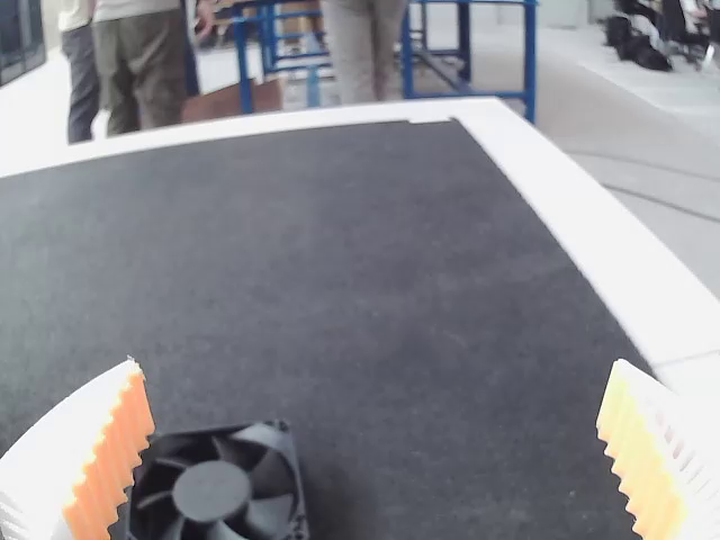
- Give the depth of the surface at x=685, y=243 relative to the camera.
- 233.8 centimeters
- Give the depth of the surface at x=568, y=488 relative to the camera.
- 31.9 centimeters
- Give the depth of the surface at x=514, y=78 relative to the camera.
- 483.8 centimeters
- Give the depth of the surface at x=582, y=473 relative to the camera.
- 32.8 centimeters
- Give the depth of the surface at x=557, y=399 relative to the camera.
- 38.7 centimeters
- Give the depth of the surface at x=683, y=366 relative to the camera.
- 42.5 centimeters
